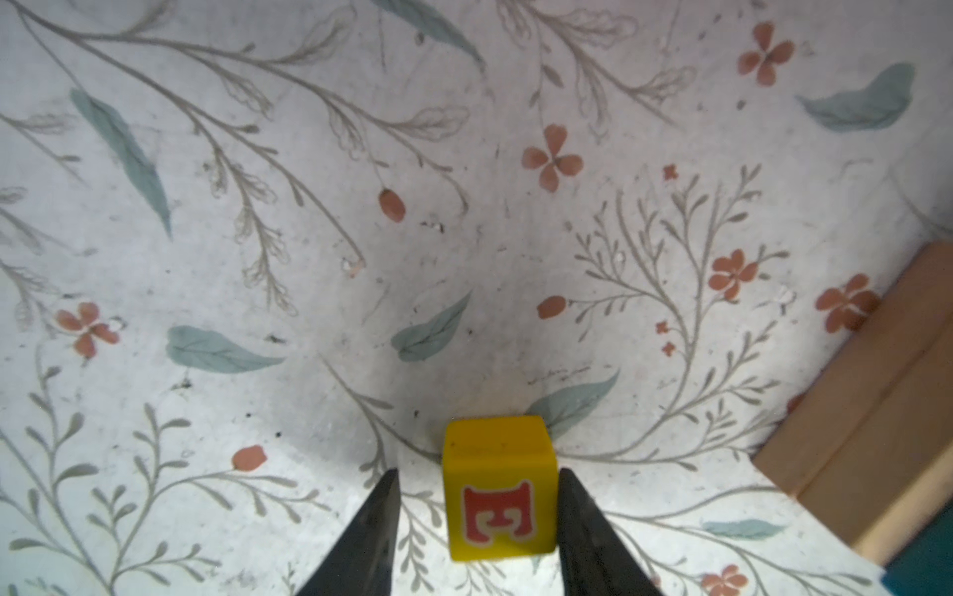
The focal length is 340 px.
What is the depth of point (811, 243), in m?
0.091
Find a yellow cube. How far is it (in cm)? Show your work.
Position in the image: (501, 475)
Opposite edges: (444, 492), (557, 482)
Span in pixels = sqrt((557 - 444)^2 + (492 - 482)^2) = 113 px
True span ≈ 2.8 cm
Distance from the camera = focal length * true span / span in pixels = 340 * 2.8 / 113 = 8.4 cm
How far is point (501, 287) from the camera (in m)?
0.092
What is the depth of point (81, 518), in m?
0.106
